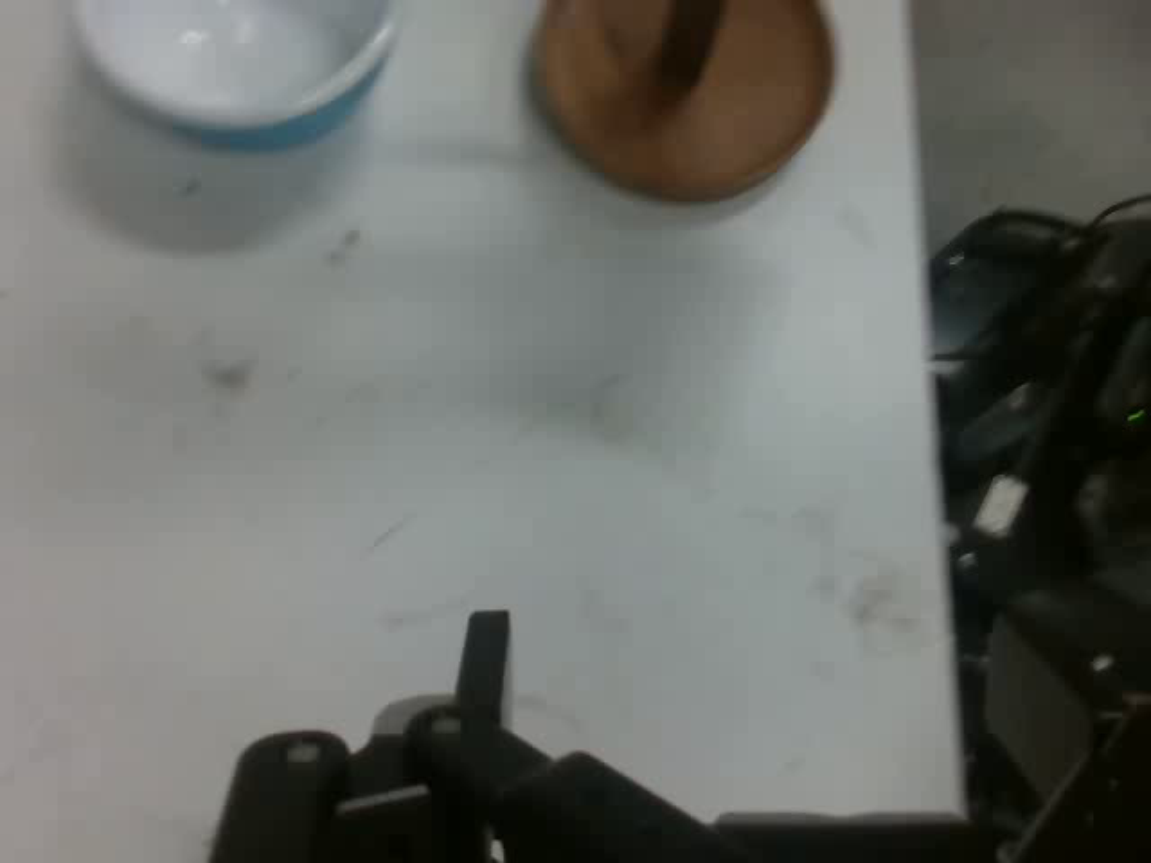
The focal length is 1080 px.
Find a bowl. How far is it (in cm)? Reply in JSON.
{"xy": [234, 71], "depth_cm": 54.3}
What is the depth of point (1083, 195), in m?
1.191
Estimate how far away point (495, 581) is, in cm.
48.8
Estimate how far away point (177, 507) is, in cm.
49.0
